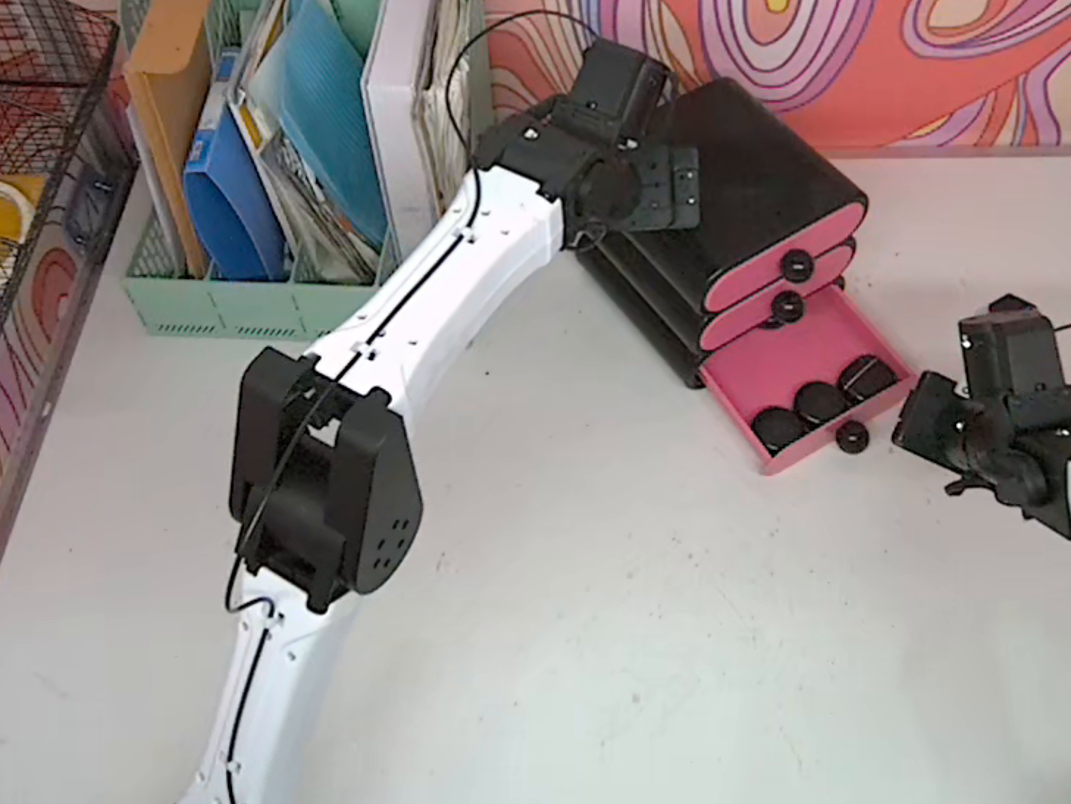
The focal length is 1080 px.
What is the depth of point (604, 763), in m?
0.83
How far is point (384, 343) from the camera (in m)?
0.58
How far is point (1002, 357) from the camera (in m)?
0.74
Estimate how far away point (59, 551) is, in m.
0.94
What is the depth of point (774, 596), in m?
0.91
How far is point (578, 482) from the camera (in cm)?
96.7
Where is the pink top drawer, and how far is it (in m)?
(797, 262), 0.929 m
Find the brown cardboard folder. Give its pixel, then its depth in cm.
(171, 85), 82.3 cm
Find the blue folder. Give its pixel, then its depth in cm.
(237, 216), 94.9 cm
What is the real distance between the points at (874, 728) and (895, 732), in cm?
1.6
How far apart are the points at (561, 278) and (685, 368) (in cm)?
18.3
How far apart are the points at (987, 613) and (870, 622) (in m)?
0.10
